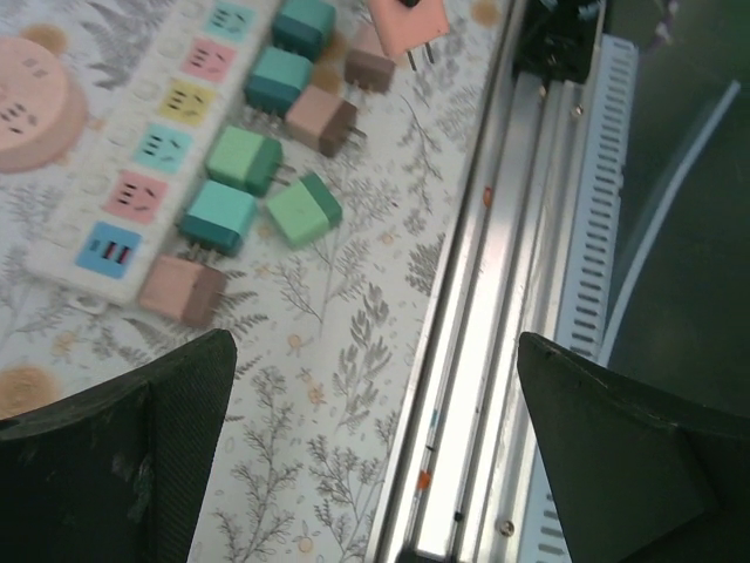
- How far away along the pointing direction is the round pink disc from the gripper fingertips?
- 23.5cm
- Estimate the left/right move needed to align the gripper with the round pink disc.
- Left 24.8cm
